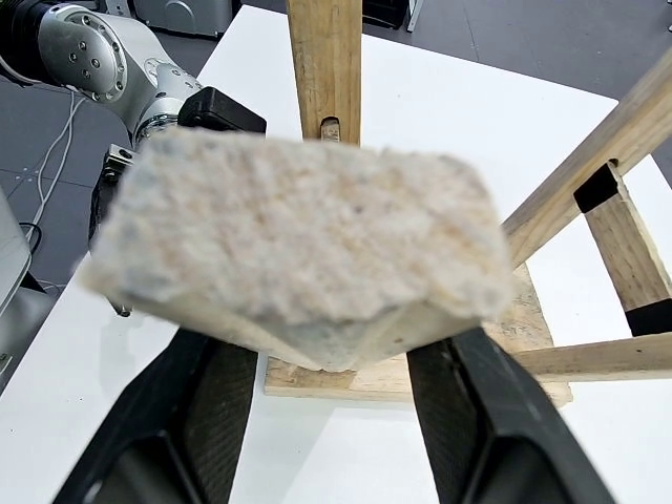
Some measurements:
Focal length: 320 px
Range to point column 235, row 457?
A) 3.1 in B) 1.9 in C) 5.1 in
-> A)
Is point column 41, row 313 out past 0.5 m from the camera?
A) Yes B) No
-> B)
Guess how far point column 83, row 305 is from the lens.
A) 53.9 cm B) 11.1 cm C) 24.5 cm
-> C)
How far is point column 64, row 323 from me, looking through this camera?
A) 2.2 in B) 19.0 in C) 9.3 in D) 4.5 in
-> C)
